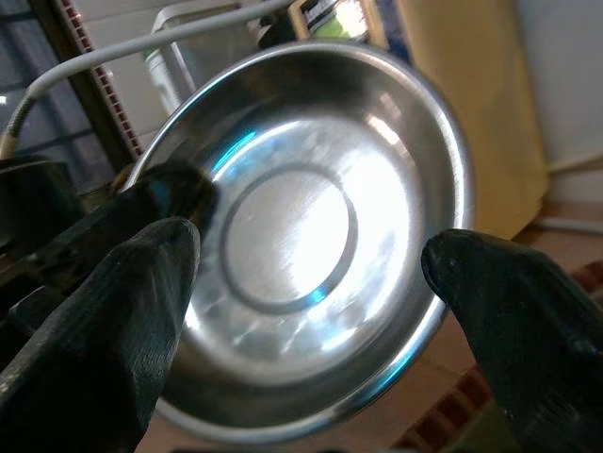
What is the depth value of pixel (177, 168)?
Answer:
19.7 centimetres
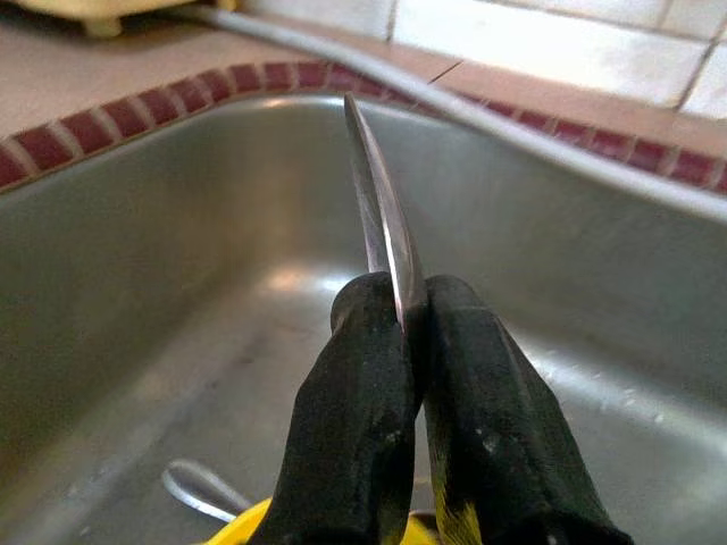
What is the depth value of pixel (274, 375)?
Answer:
29.0 centimetres
